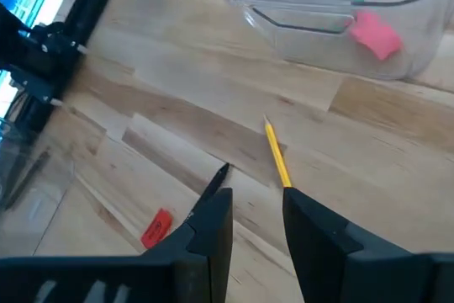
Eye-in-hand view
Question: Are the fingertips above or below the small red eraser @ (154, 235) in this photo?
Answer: above

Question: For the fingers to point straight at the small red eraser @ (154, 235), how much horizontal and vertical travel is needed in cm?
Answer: 10.4 to the left; 14.5 down

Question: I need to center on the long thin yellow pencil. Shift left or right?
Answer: right

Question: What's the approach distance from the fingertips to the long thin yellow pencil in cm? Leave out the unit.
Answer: 14.6

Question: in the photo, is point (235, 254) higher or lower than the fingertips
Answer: lower

